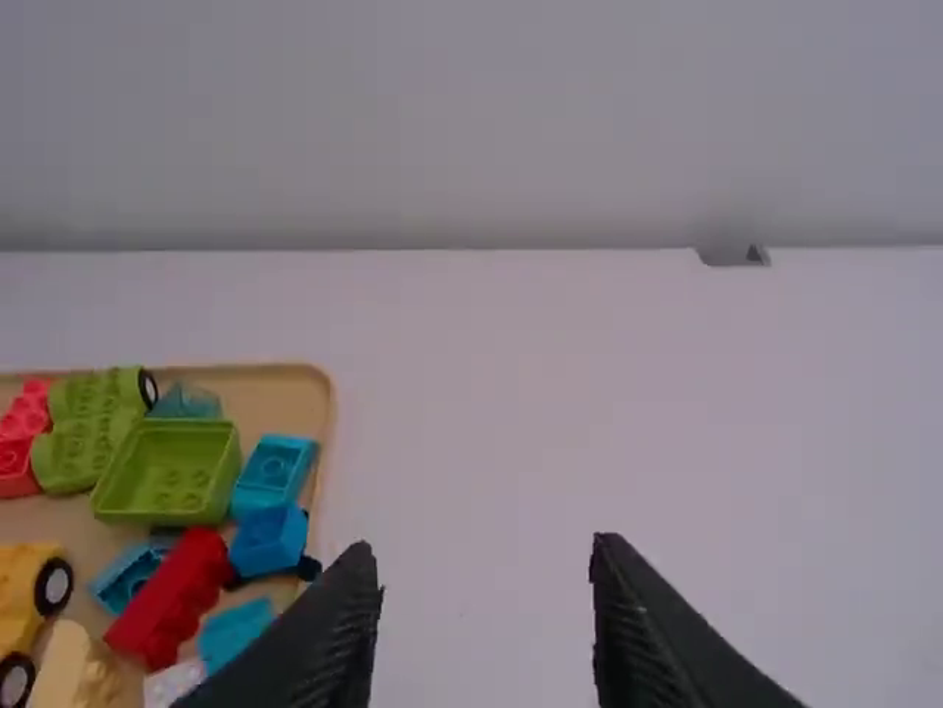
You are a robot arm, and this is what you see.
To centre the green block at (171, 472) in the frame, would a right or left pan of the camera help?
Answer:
left
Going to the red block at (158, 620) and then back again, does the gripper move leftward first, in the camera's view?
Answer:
yes
